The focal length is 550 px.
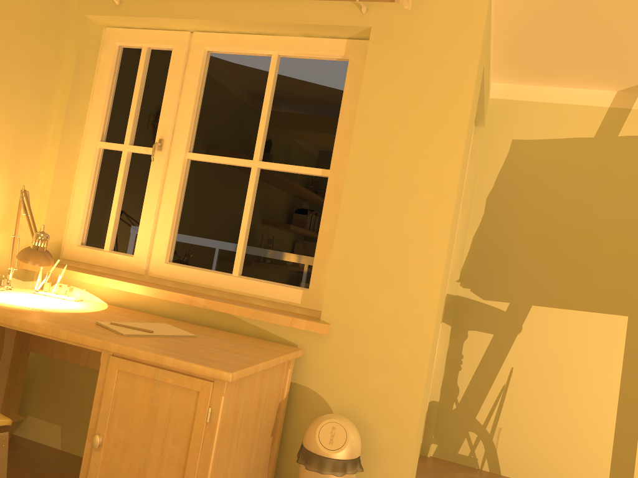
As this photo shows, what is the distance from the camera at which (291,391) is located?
230cm

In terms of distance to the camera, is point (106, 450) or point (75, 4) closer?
point (106, 450)

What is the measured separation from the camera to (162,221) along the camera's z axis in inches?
106

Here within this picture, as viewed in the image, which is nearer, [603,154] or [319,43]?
[319,43]

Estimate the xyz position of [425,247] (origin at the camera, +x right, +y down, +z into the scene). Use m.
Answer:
(0.42, 0.03, 2.19)

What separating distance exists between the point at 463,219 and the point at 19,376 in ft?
8.56

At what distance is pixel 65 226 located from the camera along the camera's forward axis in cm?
287

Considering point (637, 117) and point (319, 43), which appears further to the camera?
point (637, 117)

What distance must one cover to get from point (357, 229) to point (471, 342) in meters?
1.57

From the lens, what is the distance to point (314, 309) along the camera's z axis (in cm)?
243

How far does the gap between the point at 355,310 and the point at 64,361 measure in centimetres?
144

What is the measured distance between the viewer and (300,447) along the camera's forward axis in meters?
2.05

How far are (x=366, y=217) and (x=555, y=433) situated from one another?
1.99 metres

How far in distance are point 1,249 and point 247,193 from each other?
118 cm

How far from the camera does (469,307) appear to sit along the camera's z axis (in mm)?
3465

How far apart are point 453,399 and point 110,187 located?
7.77 feet

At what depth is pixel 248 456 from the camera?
1974 millimetres

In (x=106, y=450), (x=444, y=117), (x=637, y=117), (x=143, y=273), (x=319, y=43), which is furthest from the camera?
(x=637, y=117)

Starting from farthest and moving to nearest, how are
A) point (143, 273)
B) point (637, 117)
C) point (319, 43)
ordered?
point (637, 117), point (143, 273), point (319, 43)

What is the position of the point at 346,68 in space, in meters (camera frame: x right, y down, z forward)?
(0.12, -0.78, 2.52)

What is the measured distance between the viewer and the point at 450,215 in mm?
2174

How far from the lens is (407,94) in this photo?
2.27 m

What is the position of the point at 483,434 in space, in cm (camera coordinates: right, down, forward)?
(101, 119, 338)
